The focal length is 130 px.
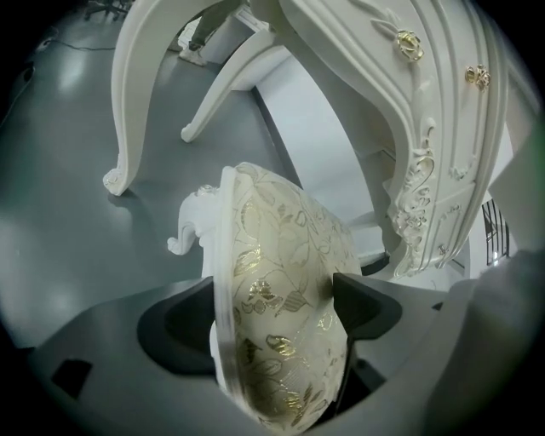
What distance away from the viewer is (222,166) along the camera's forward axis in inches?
24.98

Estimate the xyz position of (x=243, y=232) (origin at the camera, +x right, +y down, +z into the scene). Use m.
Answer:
(-0.022, 0.012, 0.091)

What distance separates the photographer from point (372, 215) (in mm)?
619

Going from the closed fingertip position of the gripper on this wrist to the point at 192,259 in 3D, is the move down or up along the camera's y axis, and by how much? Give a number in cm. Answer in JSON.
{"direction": "down", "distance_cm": 10.2}

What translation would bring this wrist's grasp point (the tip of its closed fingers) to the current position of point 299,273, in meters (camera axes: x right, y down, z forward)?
(0.013, -0.006, -0.011)

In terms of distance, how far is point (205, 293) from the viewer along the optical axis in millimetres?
75

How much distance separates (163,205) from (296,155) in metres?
1.076

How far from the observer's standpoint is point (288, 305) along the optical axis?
0.286 ft

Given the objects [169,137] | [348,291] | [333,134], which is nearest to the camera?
[348,291]

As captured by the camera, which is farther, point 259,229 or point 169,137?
point 169,137

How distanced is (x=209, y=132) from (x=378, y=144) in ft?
2.617

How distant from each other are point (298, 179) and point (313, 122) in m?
0.543

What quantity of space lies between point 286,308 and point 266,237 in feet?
0.190

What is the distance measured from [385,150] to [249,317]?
49.4 centimetres

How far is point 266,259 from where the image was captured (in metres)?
0.092

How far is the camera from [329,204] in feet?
3.049

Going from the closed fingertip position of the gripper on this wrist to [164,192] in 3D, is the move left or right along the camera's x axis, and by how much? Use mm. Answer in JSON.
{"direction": "left", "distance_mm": 409}

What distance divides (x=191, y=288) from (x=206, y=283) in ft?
0.037

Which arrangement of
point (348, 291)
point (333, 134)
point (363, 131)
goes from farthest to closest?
point (333, 134)
point (363, 131)
point (348, 291)

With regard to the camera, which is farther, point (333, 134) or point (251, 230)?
point (333, 134)

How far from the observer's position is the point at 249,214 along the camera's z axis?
9.7 cm

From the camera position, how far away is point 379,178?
41.6 cm

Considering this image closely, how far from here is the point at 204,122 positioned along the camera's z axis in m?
0.397

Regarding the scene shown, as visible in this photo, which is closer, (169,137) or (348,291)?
(348,291)

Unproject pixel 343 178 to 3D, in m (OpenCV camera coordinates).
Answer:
(0.510, -0.276, 0.854)

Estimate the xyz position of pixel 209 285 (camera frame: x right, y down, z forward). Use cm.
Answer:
(-4.6, 5.0, 8.0)

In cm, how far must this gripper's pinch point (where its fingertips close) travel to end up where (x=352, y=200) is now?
89.4
